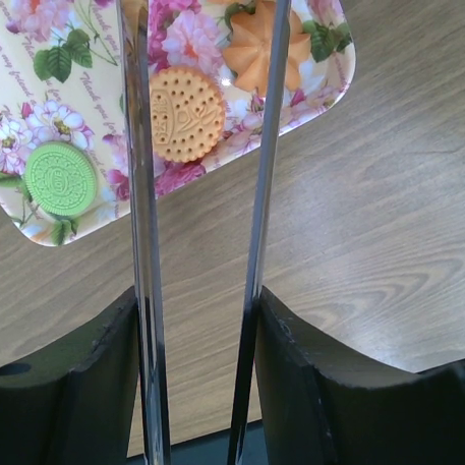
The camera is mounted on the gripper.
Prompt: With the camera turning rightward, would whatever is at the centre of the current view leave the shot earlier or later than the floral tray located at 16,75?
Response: later

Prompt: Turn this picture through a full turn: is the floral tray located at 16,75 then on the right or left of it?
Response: left

